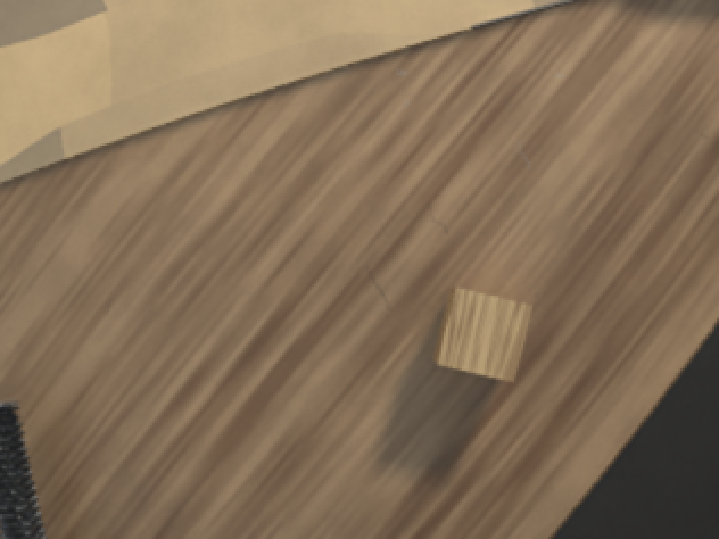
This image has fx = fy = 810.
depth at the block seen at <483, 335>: 0.288 m
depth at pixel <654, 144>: 0.316 m
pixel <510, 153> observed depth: 0.318 m
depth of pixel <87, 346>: 0.322 m
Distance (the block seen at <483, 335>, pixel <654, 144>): 0.111 m
